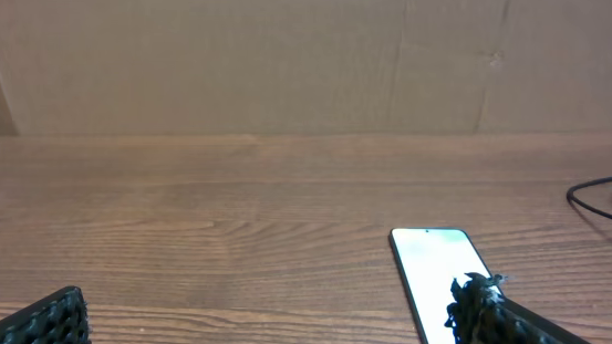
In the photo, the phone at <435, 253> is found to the right of the gripper.
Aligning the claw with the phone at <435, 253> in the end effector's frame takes 16.4cm to the right and 14.0cm down.
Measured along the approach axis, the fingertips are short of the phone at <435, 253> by 20.1cm.
